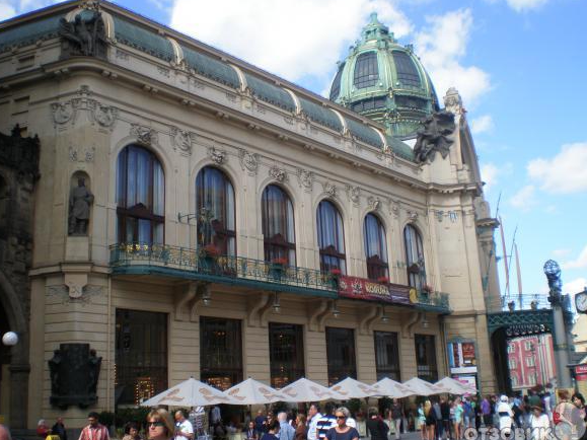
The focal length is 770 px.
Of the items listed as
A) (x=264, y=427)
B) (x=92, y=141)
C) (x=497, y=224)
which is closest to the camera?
(x=264, y=427)

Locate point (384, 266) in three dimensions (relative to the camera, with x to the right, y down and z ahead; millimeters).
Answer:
(5508, 2784, 46577)

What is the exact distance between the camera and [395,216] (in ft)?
159

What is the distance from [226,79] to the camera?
1492 inches

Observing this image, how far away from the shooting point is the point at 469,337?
5000 centimetres

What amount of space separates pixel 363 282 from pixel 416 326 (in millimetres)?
8732

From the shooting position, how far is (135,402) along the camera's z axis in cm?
2995

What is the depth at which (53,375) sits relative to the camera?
91.4 ft

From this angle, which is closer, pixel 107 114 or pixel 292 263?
pixel 107 114

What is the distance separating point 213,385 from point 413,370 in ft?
54.8

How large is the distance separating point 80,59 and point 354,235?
19550mm

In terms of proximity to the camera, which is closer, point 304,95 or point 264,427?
point 264,427

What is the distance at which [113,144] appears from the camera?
31.4m

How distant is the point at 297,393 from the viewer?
27.8 meters

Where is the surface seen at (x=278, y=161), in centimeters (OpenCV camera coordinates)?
(-79, -302, 3990)

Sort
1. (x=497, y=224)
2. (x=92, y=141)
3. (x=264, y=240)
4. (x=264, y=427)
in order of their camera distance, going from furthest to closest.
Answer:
(x=497, y=224) → (x=264, y=240) → (x=92, y=141) → (x=264, y=427)

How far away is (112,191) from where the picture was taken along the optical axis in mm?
30844

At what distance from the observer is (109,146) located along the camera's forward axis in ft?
102

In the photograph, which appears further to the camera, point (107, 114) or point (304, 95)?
point (304, 95)

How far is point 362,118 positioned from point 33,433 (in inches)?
1190

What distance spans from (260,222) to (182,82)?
7728 mm

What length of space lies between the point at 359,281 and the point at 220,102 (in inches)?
463

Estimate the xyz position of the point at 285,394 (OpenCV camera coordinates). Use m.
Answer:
(-0.29, 6.18, 27.26)
